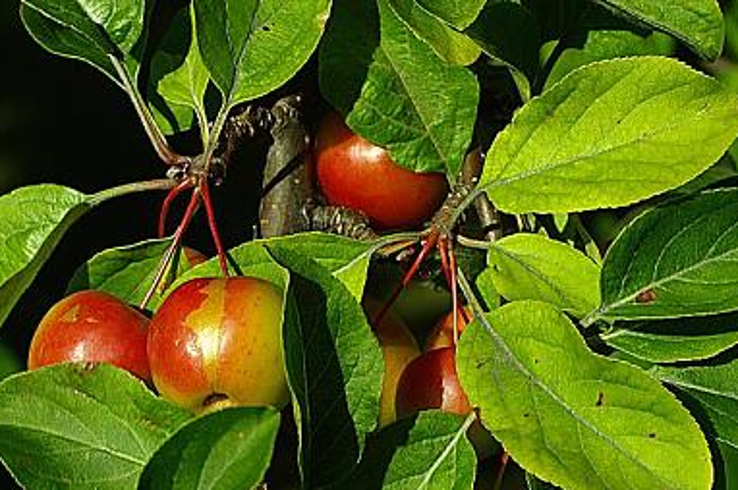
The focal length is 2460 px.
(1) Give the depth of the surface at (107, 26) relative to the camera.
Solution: 58.0 cm
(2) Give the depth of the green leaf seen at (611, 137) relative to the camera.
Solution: 55.2 cm
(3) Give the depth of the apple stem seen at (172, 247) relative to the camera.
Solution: 58.7 cm
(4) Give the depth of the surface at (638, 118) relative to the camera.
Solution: 54.9 cm
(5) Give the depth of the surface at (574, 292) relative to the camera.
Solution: 55.8 cm
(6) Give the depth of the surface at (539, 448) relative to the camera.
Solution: 52.4 cm
